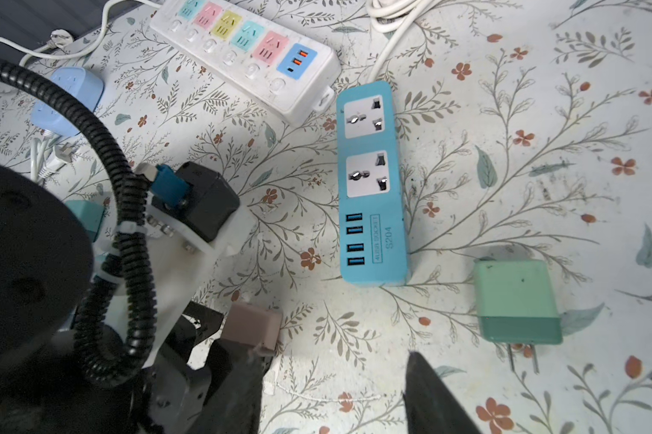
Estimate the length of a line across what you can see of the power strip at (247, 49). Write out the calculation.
Actual span ≈ 7.9 cm
Edge pixels: (227, 81), (267, 20)
Apparent span = √((267 - 227)² + (81 - 20)²) = 73 px
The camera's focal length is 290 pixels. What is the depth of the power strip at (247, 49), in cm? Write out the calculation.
Distance = focal length · actual span / apparent span = 290 · 7.9 / 73 = 31.4 cm
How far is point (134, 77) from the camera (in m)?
0.431
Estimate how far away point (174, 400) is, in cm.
13.1
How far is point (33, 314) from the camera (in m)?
0.067
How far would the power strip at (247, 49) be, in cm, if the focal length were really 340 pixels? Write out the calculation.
Distance = focal length · actual span / apparent span = 340 · 7.9 / 73 = 36.8 cm
